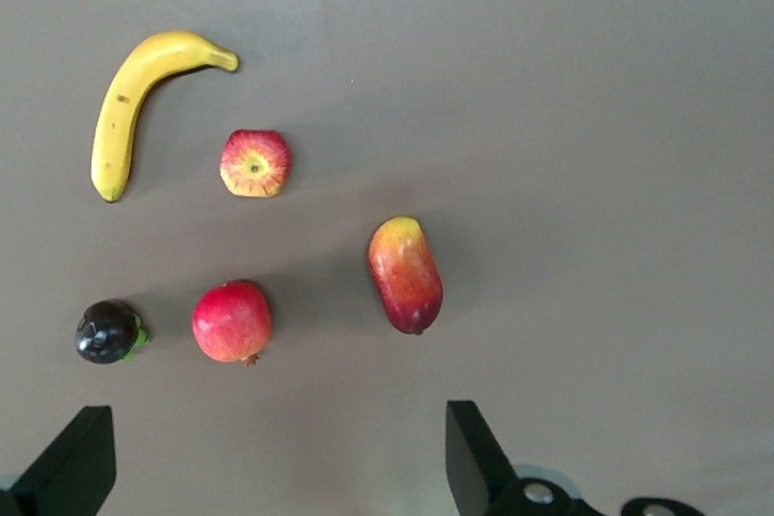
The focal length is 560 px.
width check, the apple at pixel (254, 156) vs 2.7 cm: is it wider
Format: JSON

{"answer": true}

